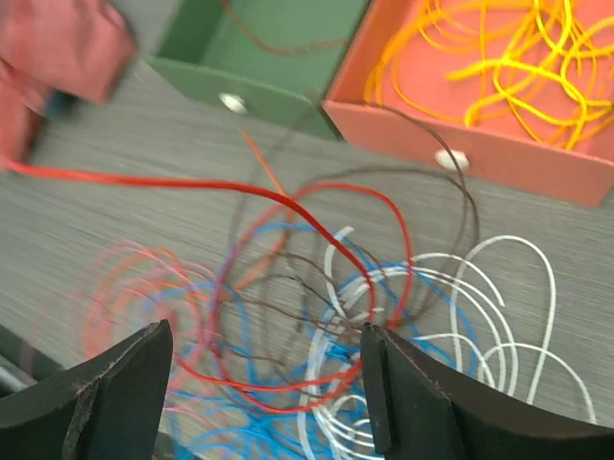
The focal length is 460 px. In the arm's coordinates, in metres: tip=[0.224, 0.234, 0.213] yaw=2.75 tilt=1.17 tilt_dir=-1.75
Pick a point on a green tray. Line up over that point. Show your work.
Green tray: pixel (206, 55)
Going straight down, the gripper lands at: (393, 371)
Error right in the picture: about -0.165 m
Error up in the picture: about 0.313 m
Picture right, in the arm's axes = (cos(yaw), sin(yaw)) = (cos(2.75), sin(2.75)) = (-0.924, 0.382)
Picture up, in the arm's axes = (-sin(yaw), cos(yaw)) = (-0.382, -0.924)
Move = error right * picture right + error up * picture up = -0.165 * (-0.924, 0.382) + 0.313 * (-0.382, -0.924) = (0.033, -0.352) m
Target = tip + move = (0.224, 0.234) + (0.033, -0.352) = (0.257, -0.118) m
Length of the move = sqrt(0.033^2 + (-0.352)^2) = 0.354 m
Lined up before the move (within 0.02 m)? 0.354 >= 0.02, so no
